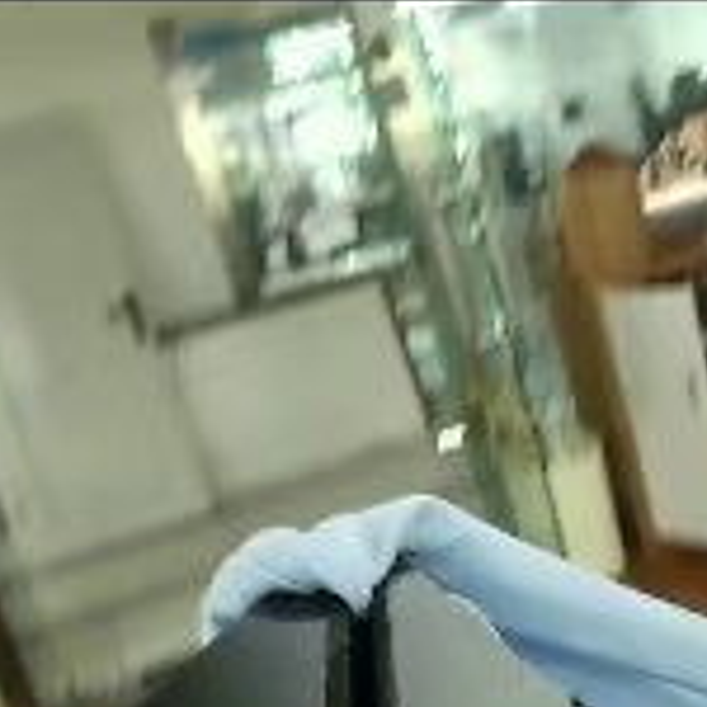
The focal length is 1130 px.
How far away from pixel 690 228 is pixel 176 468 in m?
1.487

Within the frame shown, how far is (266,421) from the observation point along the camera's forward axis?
3147 millimetres

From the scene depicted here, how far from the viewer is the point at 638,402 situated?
9.311ft

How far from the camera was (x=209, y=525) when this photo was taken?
310.4 cm

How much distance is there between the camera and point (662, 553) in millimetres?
2971

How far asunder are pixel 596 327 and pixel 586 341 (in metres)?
0.048

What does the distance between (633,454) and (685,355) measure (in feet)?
1.089

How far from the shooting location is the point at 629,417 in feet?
9.432

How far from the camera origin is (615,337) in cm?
281.8

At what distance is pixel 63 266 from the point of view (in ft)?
9.747

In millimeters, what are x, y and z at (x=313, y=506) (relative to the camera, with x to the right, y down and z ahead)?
(-113, 432, 3177)

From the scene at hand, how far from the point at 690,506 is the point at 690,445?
6.99 inches

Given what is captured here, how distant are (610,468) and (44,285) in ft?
5.099

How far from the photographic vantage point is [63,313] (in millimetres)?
2974

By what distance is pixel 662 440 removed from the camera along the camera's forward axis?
2.839 meters

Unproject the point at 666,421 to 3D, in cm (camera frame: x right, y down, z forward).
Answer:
(78.1, 17.0, 280.7)

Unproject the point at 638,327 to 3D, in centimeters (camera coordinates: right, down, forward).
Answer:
(69.7, -6.3, 276.5)

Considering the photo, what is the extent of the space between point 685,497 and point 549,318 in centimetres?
57.5
